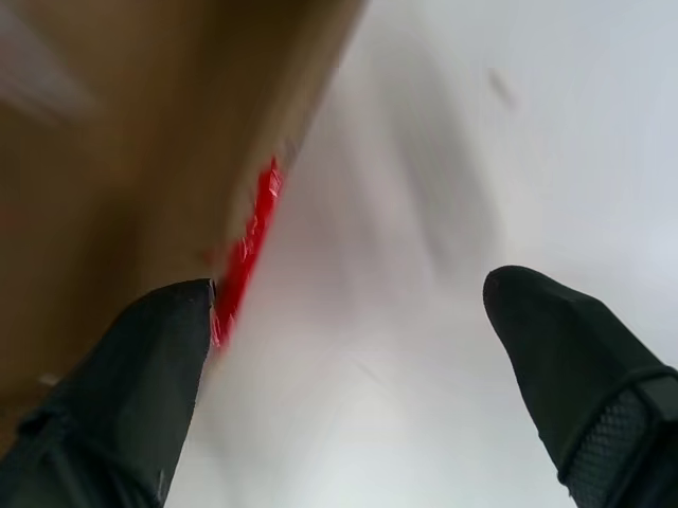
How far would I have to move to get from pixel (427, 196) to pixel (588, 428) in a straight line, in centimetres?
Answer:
8.6 centimetres
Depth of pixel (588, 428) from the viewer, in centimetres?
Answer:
6.5 centimetres
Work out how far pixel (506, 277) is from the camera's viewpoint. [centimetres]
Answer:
9.3 centimetres
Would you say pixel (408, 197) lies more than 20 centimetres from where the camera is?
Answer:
No
